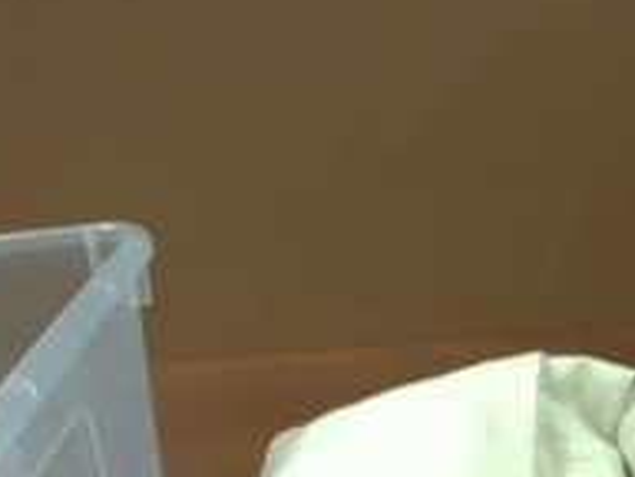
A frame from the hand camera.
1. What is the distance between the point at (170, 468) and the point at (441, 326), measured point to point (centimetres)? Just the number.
18.9
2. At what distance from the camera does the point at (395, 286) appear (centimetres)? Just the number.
62.9
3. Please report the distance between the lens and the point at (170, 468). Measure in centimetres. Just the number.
53.6
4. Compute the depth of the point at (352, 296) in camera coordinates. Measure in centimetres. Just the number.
63.5
